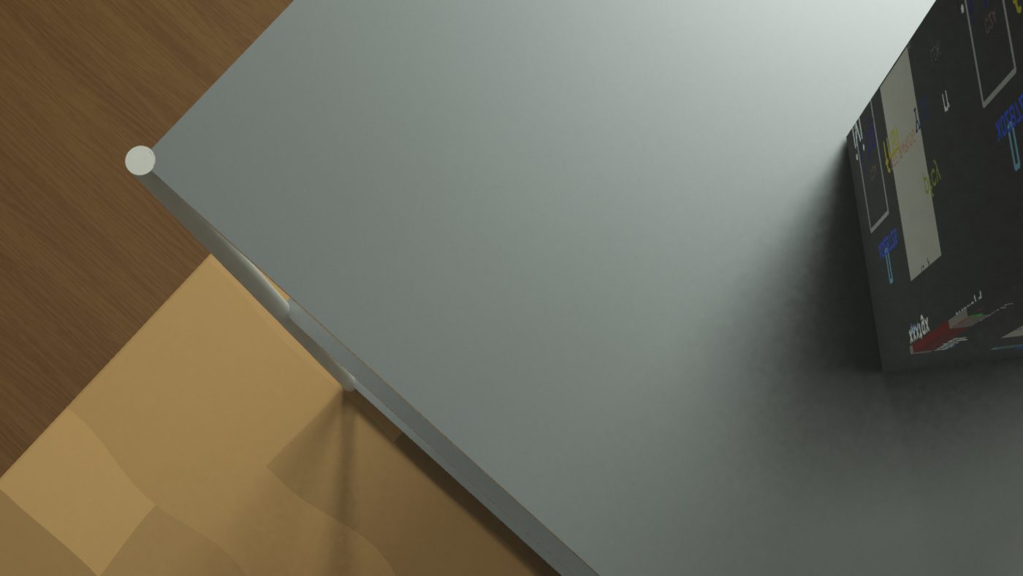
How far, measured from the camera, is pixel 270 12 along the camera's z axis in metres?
1.853

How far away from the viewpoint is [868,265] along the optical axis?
1.454ft

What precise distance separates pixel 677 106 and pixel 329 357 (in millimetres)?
404

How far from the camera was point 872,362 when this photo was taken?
44.2 centimetres

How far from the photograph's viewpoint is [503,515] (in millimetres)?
916

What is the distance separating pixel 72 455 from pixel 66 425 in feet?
0.059

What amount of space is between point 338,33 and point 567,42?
0.064 m

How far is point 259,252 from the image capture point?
1.479 feet

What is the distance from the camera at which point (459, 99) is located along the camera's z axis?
45.7 cm

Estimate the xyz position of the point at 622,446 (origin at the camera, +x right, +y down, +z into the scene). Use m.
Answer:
(0.030, 0.042, 0.439)

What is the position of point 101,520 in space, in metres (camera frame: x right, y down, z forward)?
(-0.231, 0.131, 0.933)

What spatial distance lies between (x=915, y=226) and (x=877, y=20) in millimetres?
94

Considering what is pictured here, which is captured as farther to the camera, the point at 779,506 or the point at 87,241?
the point at 87,241

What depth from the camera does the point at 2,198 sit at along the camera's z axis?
1.821 m

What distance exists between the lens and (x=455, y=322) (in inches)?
17.56

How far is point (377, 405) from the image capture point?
0.929 m

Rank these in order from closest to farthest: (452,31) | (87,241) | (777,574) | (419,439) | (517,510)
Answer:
(777,574) < (452,31) < (517,510) < (419,439) < (87,241)

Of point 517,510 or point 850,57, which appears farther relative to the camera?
point 517,510

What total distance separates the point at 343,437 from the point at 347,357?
0.256 m

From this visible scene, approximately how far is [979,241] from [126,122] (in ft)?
5.232

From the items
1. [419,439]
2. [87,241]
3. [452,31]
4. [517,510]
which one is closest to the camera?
[452,31]

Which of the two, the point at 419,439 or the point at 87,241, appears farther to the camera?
the point at 87,241

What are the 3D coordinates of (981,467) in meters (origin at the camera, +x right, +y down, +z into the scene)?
(0.124, 0.047, 0.436)
